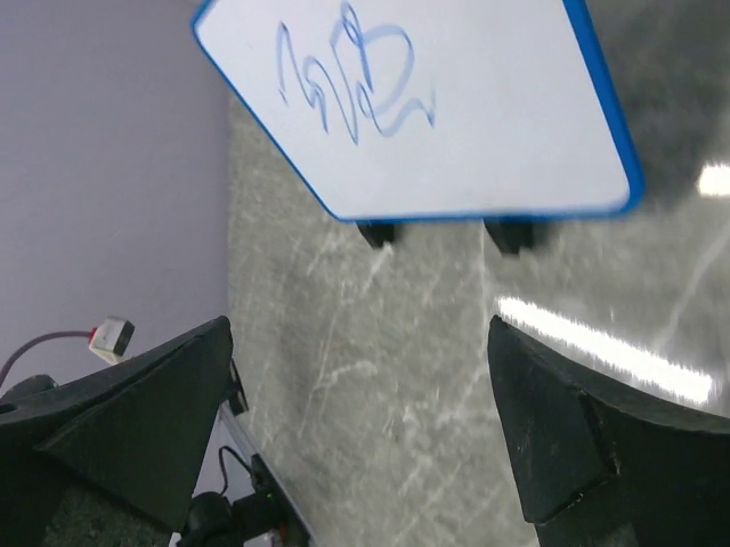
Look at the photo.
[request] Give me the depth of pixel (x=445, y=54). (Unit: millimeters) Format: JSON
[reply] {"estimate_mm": 222}
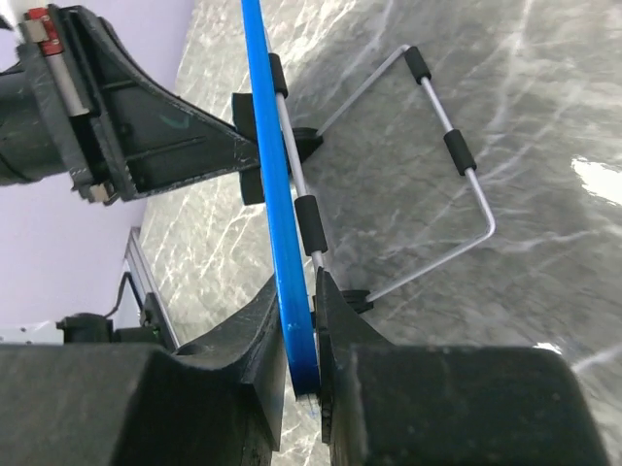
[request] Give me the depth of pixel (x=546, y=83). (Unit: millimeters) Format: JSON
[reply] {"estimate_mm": 194}
